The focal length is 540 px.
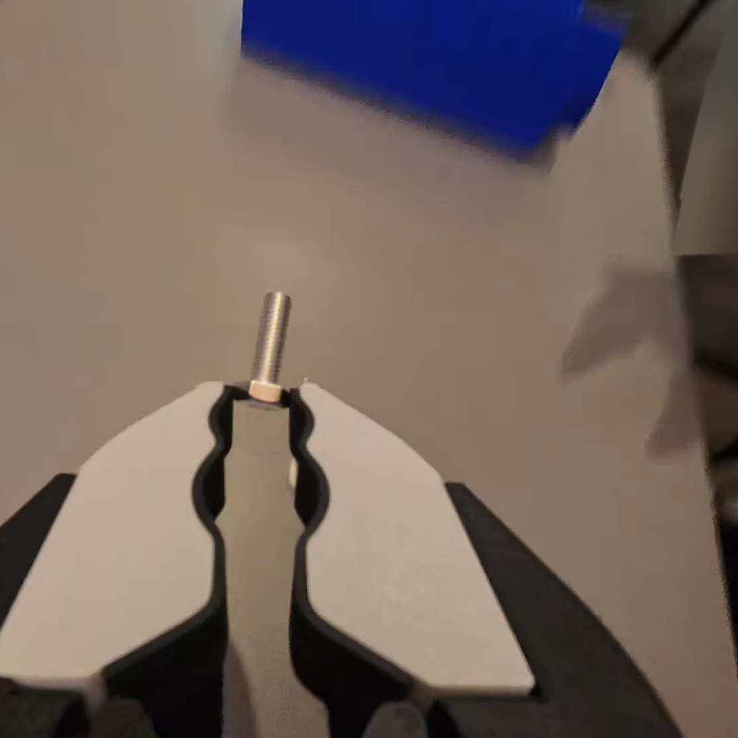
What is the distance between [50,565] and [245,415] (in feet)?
0.699

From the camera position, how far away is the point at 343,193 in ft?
1.344

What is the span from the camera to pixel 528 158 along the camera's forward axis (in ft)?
1.704

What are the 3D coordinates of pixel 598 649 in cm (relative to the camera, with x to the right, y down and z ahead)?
(2.8, 3.6, 7.1)

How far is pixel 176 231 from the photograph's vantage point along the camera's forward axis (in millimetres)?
334

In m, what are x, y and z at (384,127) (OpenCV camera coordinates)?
(0.006, -0.193, 0.474)

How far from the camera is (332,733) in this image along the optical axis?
20.7 cm

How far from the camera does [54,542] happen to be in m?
0.070

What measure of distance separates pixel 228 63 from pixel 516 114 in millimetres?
238

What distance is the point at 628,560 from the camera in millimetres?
314

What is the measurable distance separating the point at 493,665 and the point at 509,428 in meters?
0.280

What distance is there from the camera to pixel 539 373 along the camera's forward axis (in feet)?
1.226

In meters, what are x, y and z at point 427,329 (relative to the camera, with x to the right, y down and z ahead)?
(0.033, -0.023, 0.362)

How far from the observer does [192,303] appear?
30.7cm

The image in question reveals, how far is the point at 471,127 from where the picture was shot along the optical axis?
50.9cm
